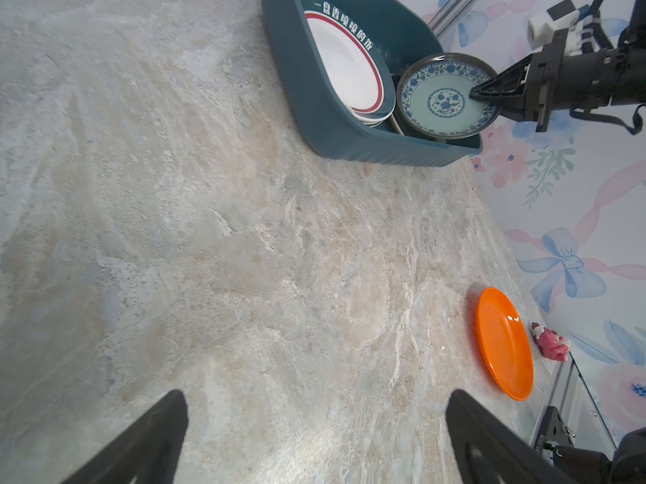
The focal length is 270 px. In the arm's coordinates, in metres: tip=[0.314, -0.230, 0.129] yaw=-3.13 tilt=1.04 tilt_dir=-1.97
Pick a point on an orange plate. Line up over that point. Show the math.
Orange plate: at (502, 336)
Where the gripper would land: (223, 392)
Gap right in the picture ≈ 0.424 m
Gap up in the picture ≈ 0.065 m
Picture right, in the arm's axes = (cos(yaw), sin(yaw)) = (cos(-3.13), sin(-3.13)) = (-1.000, -0.012)
Picture up, in the arm's axes = (-sin(yaw), cos(yaw)) = (0.012, -1.000)
Move = gap right × picture right + gap up × picture up = 0.424 × (-1.000, -0.012) + 0.065 × (0.012, -1.000) = (-0.423, -0.070) m
Goal = tip + move = (0.314, -0.230) + (-0.423, -0.070) = (-0.109, -0.300) m
Length of the move = √((-0.423)² + (-0.070)²) = 0.429 m
Lined up to begin with (within 0.02 m)? 0.429 ≥ 0.02, so no
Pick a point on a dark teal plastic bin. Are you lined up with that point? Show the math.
Dark teal plastic bin: at (340, 138)
Where the gripper would land: (223, 392)
Gap right in the picture ≈ 0.070 m
Gap up in the picture ≈ 0.214 m
Picture right, in the arm's axes = (cos(yaw), sin(yaw)) = (cos(-3.13), sin(-3.13)) = (-1.000, -0.012)
Picture up, in the arm's axes = (-sin(yaw), cos(yaw)) = (0.012, -1.000)
Move = gap right × picture right + gap up × picture up = 0.070 × (-1.000, -0.012) + 0.214 × (0.012, -1.000) = (-0.067, -0.215) m
Goal = tip + move = (0.314, -0.230) + (-0.067, -0.215) = (0.247, -0.445) m
Length of the move = √((-0.067)² + (-0.215)²) = 0.225 m
Lined up (within 0.02 m)? 0.225 ≥ 0.02, so no
